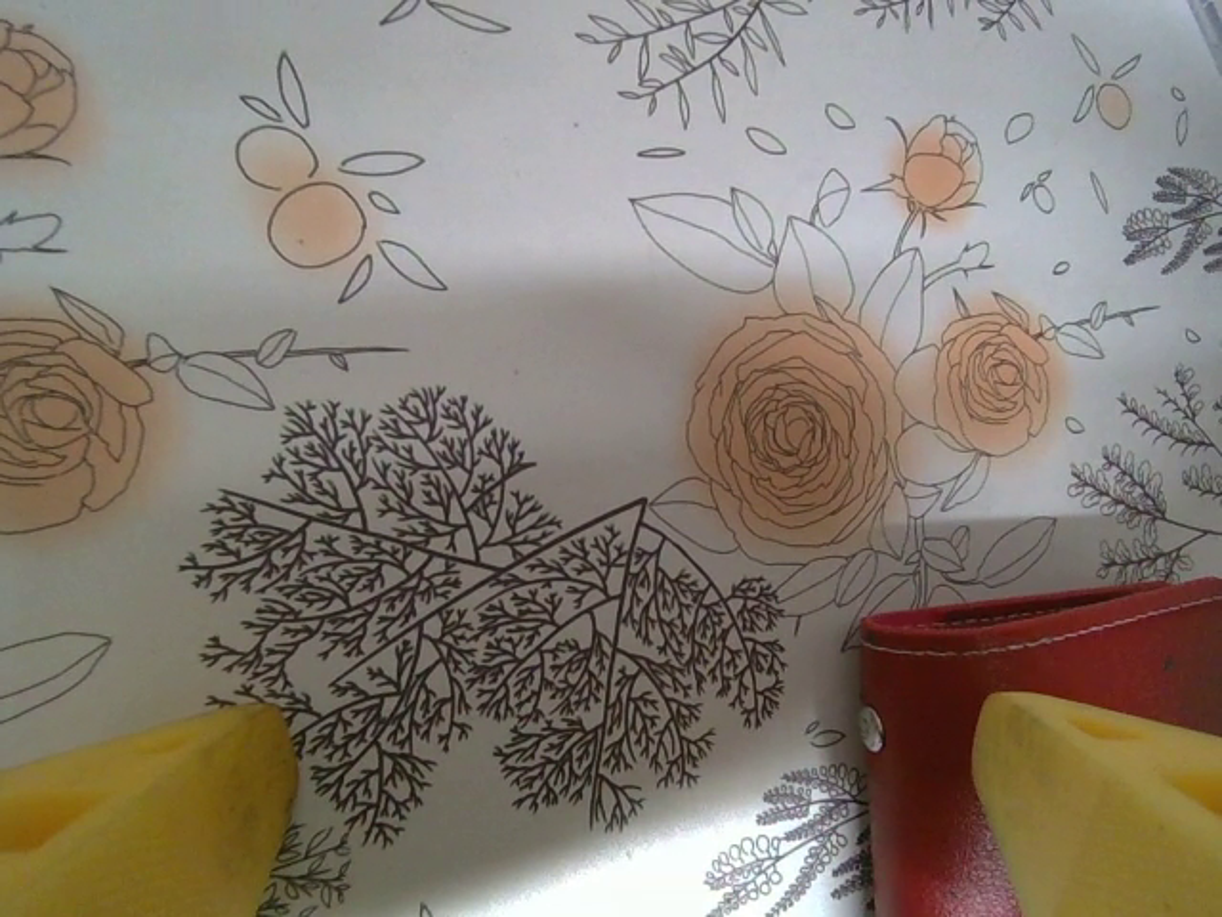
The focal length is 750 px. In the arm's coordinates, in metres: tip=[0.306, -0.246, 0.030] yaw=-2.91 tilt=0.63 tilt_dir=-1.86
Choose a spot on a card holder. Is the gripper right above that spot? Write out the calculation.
Card holder: at (936, 767)
Going straight down, the gripper lands at: (595, 704)
Error right in the image ≈ 0.045 m
Error up in the image ≈ -0.010 m
Image right, in the arm's axes = (cos(yaw), sin(yaw)) = (cos(-2.91), sin(-2.91)) = (-0.973, -0.230)
Image up, in the arm's axes = (-sin(yaw), cos(yaw)) = (0.230, -0.973)
Move = error right × image right + error up × image up = 0.045 × (-0.973, -0.230) + (-0.010) × (0.230, -0.973) = (-0.046, -0.001) m
New position = tip + move = (0.306, -0.246) + (-0.046, -0.001) = (0.260, -0.247) m
Distance to move = √((-0.046)² + (-0.001)²) = 0.046 m
Lined up (within 0.02 m)? 0.046 ≥ 0.02, so no
